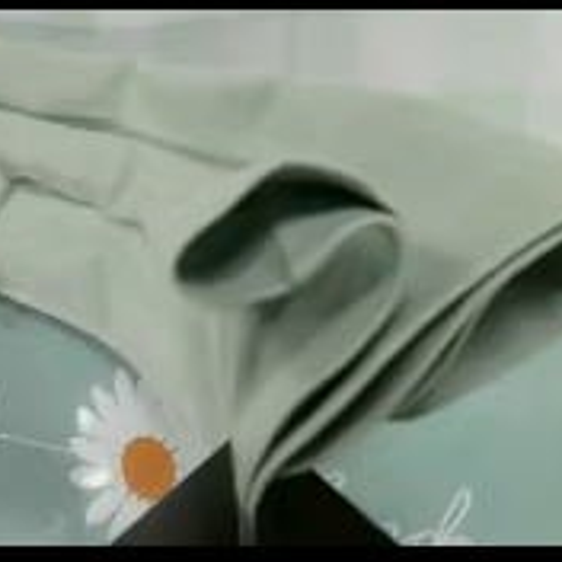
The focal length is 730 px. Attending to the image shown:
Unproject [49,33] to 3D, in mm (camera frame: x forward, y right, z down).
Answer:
(430, -135, -145)

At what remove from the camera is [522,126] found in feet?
1.07

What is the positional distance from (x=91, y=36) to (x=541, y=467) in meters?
0.33

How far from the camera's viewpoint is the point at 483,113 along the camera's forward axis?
331 mm

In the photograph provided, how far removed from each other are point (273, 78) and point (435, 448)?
199 millimetres

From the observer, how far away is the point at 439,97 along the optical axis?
33.8 cm

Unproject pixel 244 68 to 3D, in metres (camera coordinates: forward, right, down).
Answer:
(0.377, -0.019, -0.108)

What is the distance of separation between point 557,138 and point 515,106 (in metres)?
0.02

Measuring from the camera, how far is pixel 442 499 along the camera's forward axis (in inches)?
13.99

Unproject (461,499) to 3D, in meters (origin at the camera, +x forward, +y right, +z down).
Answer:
(0.351, 0.086, 0.105)

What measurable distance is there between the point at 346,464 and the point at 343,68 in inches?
7.77

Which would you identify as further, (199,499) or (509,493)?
(509,493)

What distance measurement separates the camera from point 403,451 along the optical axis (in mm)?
363

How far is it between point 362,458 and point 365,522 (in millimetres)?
241

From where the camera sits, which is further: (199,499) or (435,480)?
(435,480)

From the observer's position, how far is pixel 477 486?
0.35m

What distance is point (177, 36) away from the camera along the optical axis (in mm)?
394

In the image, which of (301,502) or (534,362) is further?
(534,362)

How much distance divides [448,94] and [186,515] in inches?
9.98

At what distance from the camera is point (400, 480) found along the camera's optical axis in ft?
1.20

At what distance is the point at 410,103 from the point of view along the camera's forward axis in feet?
1.12
